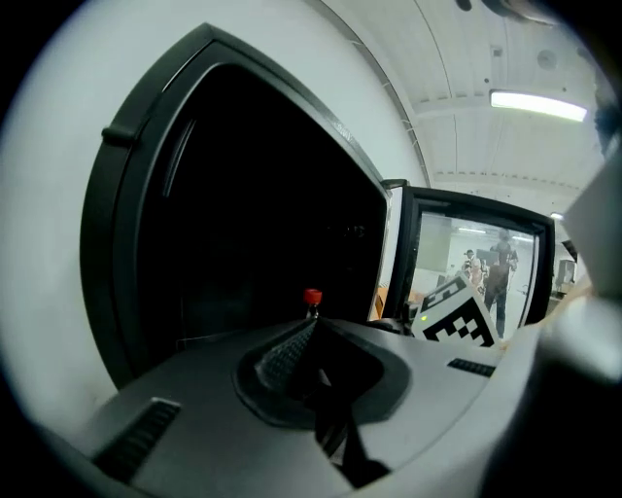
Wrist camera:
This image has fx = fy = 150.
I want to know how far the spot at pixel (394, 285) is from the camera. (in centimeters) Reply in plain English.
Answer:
The spot at pixel (394, 285) is at a depth of 25.6 cm.
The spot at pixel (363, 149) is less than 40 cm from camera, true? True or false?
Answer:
false
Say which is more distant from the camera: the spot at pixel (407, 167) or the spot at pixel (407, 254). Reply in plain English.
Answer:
When the spot at pixel (407, 167) and the spot at pixel (407, 254) are compared by camera distance, the farther is the spot at pixel (407, 167).
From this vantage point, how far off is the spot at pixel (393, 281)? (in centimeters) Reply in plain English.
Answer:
The spot at pixel (393, 281) appears at a camera distance of 25.7 cm.
